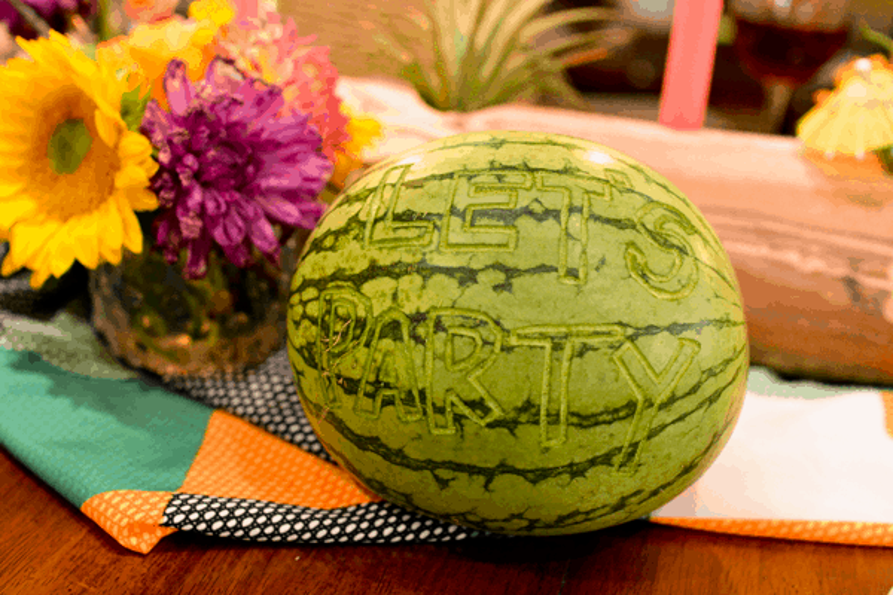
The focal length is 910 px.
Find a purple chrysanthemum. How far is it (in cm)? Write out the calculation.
Location: (231, 167)
Opposite edges: (212, 61), (249, 262)
Size in the image = sqrt((249 - 212)**2 + (262 - 61)**2) = 204 px
Actual size ~ 12.0 cm
Distance = focal length * actual size / size in the image = 910 * 12.0 / 204 = 53.5 cm
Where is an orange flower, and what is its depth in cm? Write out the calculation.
Location: (162, 51)
Opposite edges: (103, 58), (213, 40)
Size in the image = sqrt((213 - 103)**2 + (58 - 40)**2) = 111 px
Actual size ~ 7.0 cm
Distance = focal length * actual size / size in the image = 910 * 7.0 / 111 = 57.4 cm
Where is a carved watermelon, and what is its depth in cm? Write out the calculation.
Location: (517, 333)
Opposite edges: (293, 293), (744, 374)
Size in the image = sqrt((744 - 293)**2 + (374 - 293)**2) = 458 px
Actual size ~ 23.3 cm
Distance = focal length * actual size / size in the image = 910 * 23.3 / 458 = 46.3 cm
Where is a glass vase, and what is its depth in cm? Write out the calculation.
Location: (192, 313)
Opposite edges: (93, 316), (286, 310)
Size in the image = sqrt((286 - 93)**2 + (316 - 310)**2) = 193 px
Actual size ~ 13.6 cm
Distance = focal length * actual size / size in the image = 910 * 13.6 / 193 = 64.1 cm
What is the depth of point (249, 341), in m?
0.651
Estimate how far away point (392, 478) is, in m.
0.481
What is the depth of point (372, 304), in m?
0.466
